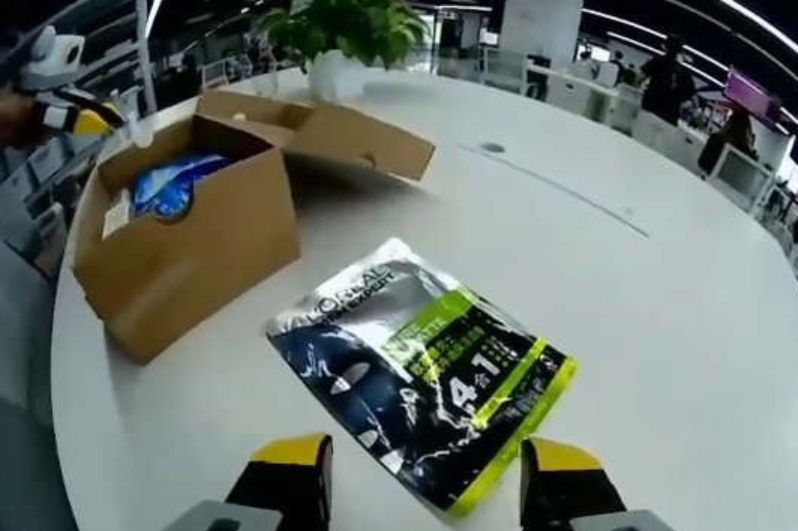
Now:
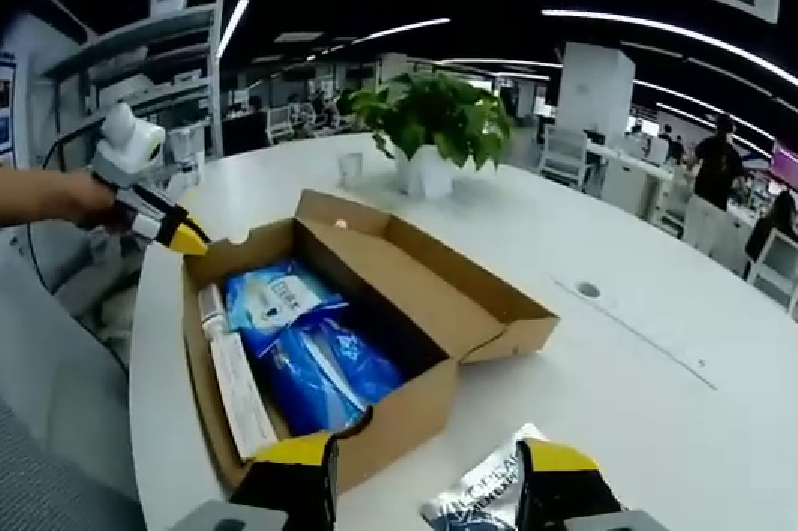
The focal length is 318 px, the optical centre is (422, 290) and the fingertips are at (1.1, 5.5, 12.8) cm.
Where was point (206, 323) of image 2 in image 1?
[111, 212]
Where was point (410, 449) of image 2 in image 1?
[265, 276]
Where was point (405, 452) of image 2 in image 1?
[261, 280]
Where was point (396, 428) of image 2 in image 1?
[234, 229]
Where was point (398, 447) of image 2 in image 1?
[249, 268]
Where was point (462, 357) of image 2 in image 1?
[287, 147]
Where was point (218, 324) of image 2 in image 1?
[120, 209]
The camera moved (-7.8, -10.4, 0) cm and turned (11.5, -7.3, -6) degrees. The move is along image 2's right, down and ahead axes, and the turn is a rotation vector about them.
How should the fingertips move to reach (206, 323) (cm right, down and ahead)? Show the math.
Same point in image 1: (111, 212)
Lens distortion: too large to triangulate
Depth ~ 26.7 cm
Right of the camera ~ -21.9 cm
Down from the camera ~ 3.3 cm
Offset = (right, down, depth) - fingertips = (-21.9, 3.3, 26.7) - (1.1, 5.5, 12.8) = (-23.0, -2.2, 13.9) cm
Between the fingers? no
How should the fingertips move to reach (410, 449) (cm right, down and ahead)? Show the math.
Same point in image 1: (265, 276)
Lens distortion: too large to triangulate
Depth ~ 22.2 cm
Right of the camera ~ -0.9 cm
Down from the camera ~ 12.2 cm
Offset = (right, down, depth) - fingertips = (-0.9, 12.2, 22.2) - (1.1, 5.5, 12.8) = (-2.0, 6.7, 9.4) cm
Between the fingers? no
